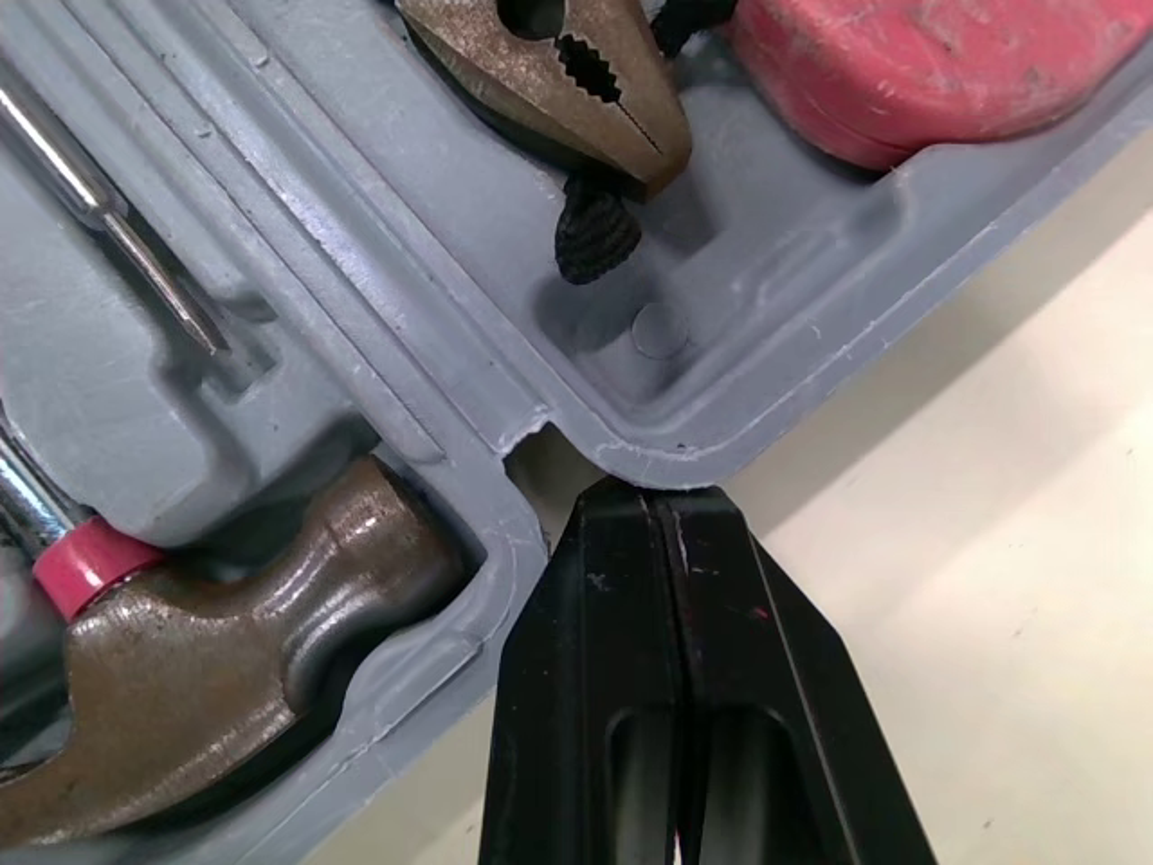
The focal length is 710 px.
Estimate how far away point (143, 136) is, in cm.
9.0
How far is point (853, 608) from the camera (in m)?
0.099
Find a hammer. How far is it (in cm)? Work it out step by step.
Pixel: (193, 671)
Opposite edges: (134, 571), (264, 747)
Span in the image = √((264 − 134)² + (747 − 571)²) = 219 px
True span ≈ 2.7 cm
Depth = focal length × true span / span in the image = 710 × 2.7 / 219 = 8.8 cm
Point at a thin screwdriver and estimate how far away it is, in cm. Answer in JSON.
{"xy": [74, 175], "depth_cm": 8.9}
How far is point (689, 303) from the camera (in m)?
0.102
